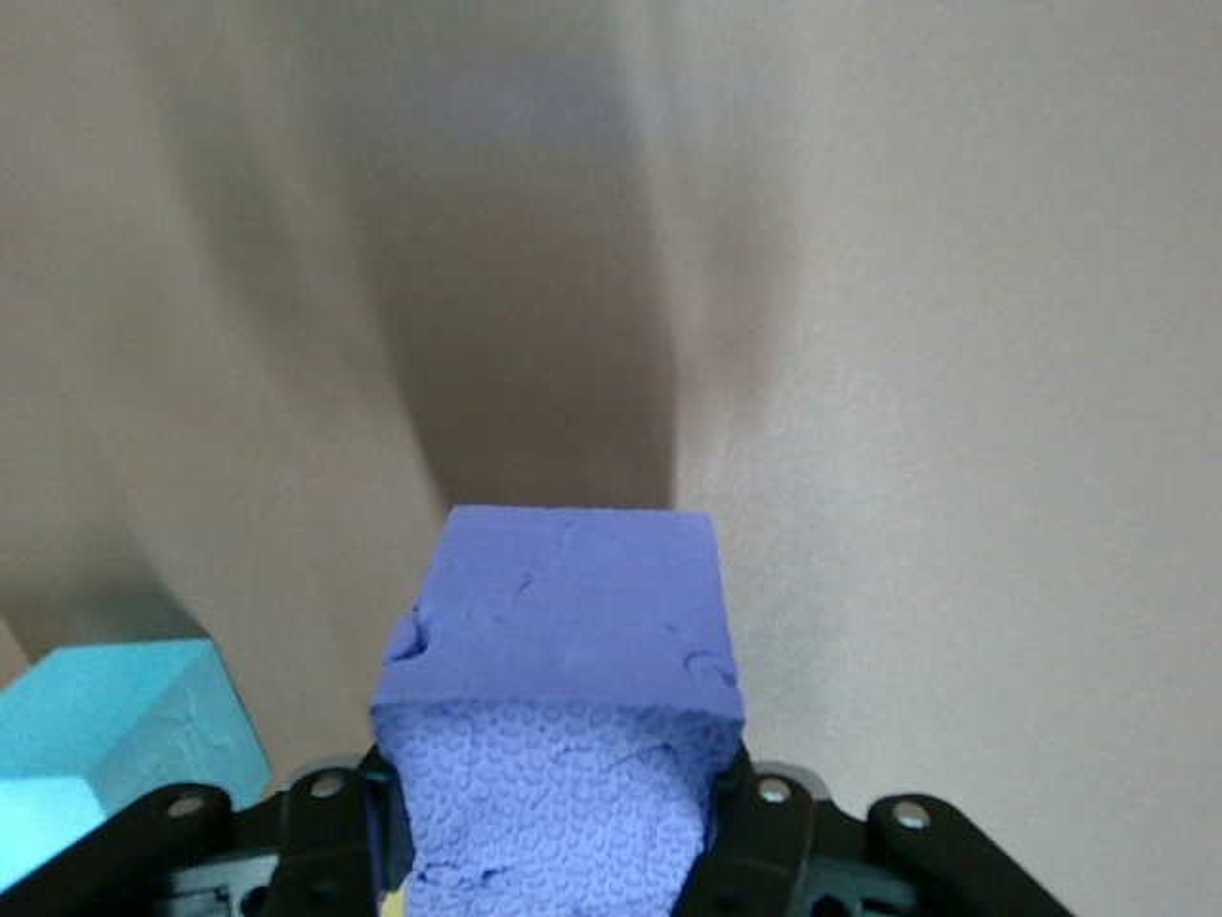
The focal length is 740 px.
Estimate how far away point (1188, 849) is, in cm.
24.5
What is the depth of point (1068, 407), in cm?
18.8
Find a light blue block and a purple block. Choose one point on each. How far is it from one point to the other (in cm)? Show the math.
Light blue block: pixel (104, 725), depth ≈ 20.8 cm
Purple block: pixel (558, 702), depth ≈ 11.7 cm
Offset across the image ≈ 14.1 cm
Depth offset = 20.8 - 11.7 = 9.1 cm
Straight-line distance = sqrt(offset across the image^2 + depth offset^2) = sqrt(14.1^2 + 9.1^2) = 16.8 cm
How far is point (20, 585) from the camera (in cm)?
23.8
